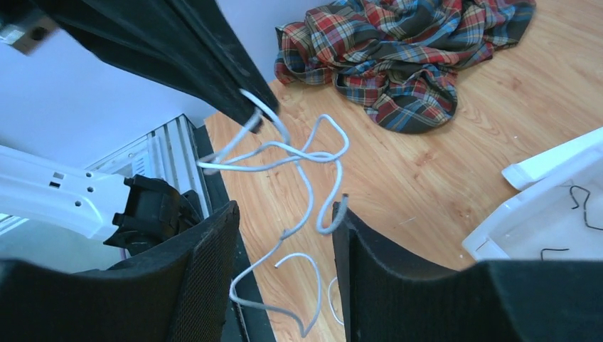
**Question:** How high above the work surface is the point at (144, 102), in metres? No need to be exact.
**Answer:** 0.07 m

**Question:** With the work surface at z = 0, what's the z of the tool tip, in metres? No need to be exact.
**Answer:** 0.26 m

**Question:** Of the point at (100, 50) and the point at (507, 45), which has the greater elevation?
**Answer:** The point at (100, 50)

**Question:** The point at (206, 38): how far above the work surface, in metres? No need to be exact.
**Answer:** 0.34 m

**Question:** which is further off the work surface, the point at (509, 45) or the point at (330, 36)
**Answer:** The point at (330, 36)

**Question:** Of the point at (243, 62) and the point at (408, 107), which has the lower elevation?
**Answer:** The point at (408, 107)

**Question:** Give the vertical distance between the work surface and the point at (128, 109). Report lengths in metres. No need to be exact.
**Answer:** 0.07 m

